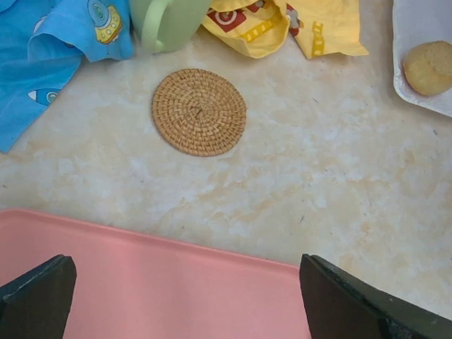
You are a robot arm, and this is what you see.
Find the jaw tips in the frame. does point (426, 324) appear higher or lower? In the frame, point (426, 324) appears lower than the jaw tips.
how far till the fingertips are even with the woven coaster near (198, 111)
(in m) Roughly 0.254m.
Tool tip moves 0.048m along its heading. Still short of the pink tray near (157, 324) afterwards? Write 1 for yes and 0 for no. 1
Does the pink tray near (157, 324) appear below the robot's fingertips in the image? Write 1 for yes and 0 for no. 1.
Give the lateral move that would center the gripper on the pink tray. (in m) 0.023m left to line up with the pink tray.
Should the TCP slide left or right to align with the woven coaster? I'm going with right.
